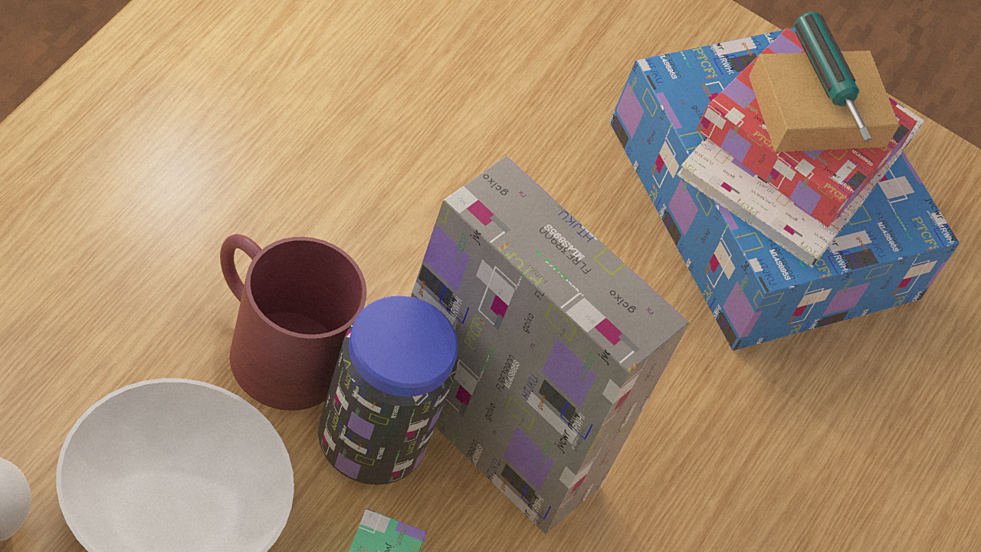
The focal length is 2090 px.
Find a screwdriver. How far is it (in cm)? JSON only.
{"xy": [829, 64], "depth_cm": 151.3}
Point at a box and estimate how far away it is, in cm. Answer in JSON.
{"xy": [810, 108], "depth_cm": 151.3}
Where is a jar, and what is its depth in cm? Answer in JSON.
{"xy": [388, 389], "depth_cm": 133.4}
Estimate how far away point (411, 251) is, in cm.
155.2
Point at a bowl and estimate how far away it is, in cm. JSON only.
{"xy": [174, 471], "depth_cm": 140.4}
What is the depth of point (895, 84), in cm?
284.6
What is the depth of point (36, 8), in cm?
260.0
